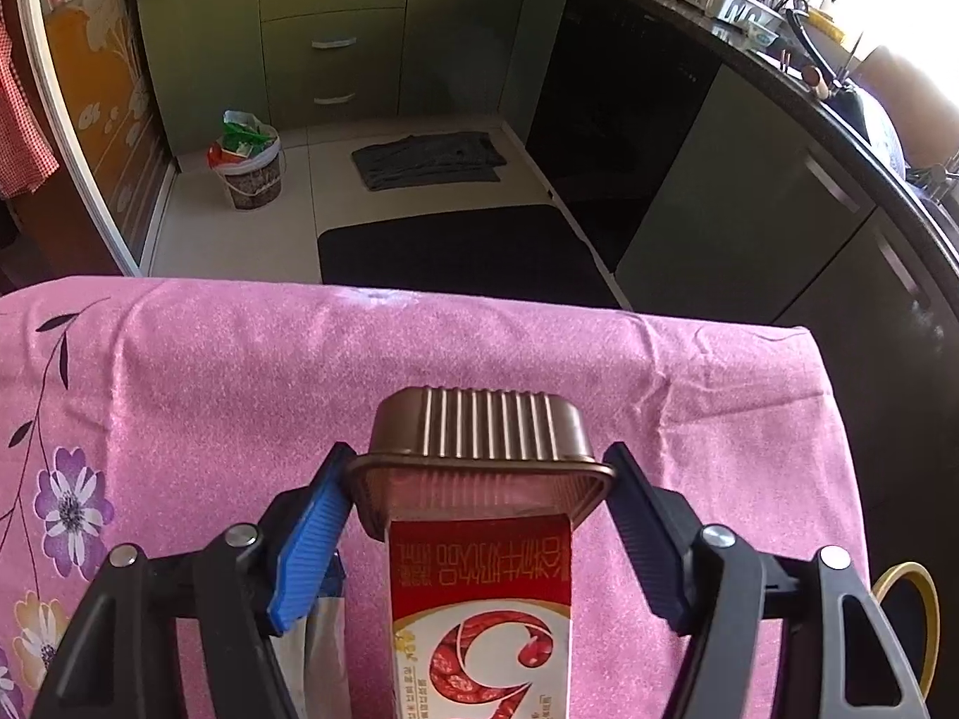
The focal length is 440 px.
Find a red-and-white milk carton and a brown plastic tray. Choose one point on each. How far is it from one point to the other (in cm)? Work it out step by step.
Red-and-white milk carton: pixel (477, 590), depth ≈ 10.5 cm
Brown plastic tray: pixel (449, 453), depth ≈ 9.6 cm
Gap across the image ≈ 4.3 cm
Depth gap = 10.5 - 9.6 = 0.9 cm
Total distance = sqrt(gap across the image^2 + depth gap^2) = sqrt(4.3^2 + 0.9^2) = 4.4 cm
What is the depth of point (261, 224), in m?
1.199
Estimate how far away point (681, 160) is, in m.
0.801
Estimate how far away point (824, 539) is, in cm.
17.9
